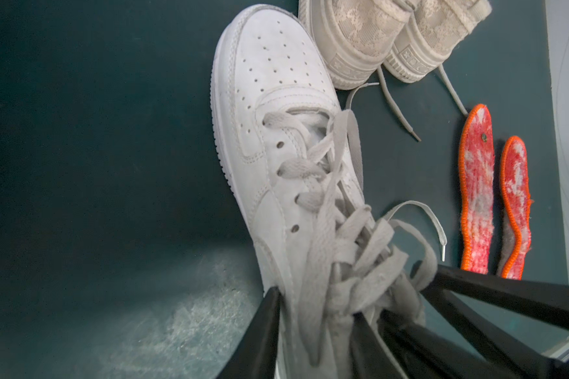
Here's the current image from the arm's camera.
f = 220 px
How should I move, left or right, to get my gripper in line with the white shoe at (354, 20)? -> Looks like right.
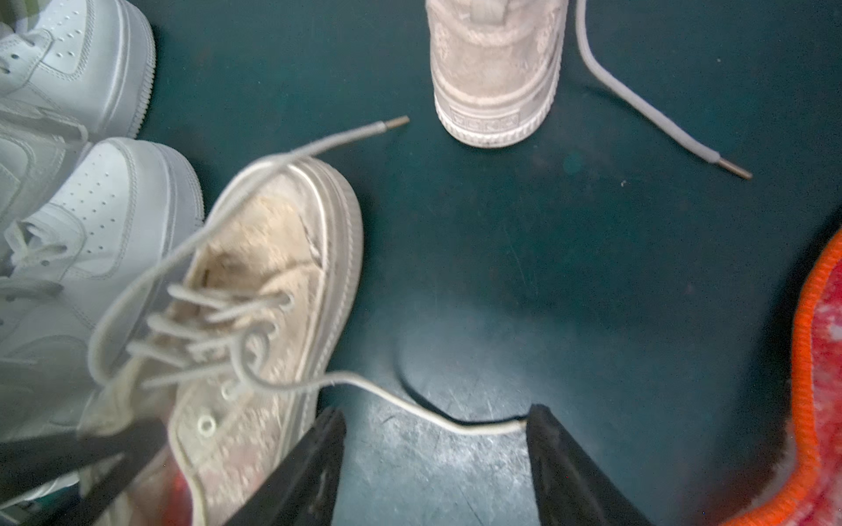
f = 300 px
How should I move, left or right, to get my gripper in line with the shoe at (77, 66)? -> Looks like left.
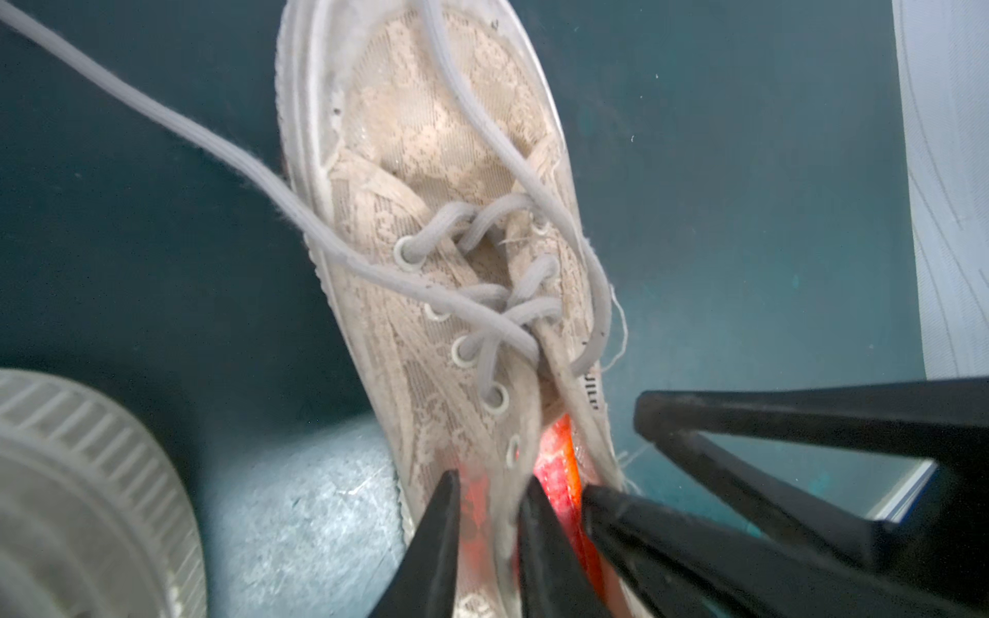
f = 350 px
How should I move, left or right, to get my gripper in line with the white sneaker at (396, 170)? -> Looks like left.
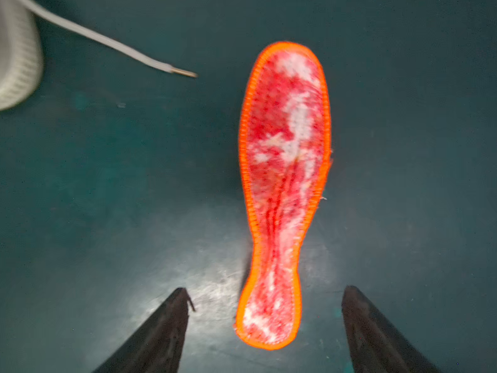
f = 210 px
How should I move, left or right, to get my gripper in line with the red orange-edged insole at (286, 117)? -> Looks like right.
